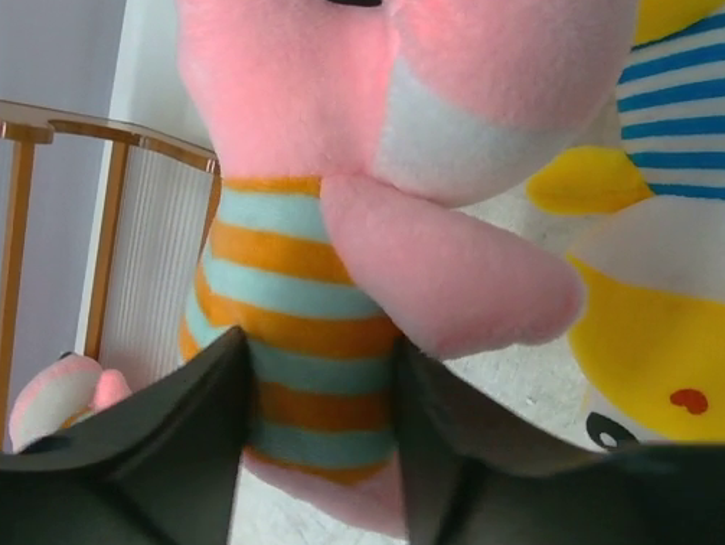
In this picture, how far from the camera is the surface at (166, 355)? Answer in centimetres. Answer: 53.1 cm
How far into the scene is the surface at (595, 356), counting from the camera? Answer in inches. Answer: 8.7 in
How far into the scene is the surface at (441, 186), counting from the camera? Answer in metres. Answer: 0.114 m
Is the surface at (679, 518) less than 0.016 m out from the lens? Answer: no
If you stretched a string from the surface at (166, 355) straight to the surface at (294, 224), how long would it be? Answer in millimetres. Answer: 451 mm
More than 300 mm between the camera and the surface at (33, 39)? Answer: yes
